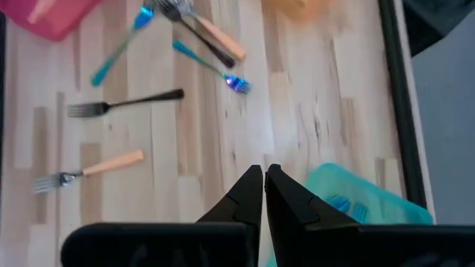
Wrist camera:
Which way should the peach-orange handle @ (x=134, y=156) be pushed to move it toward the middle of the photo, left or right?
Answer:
Right
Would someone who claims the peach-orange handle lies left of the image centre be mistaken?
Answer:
No
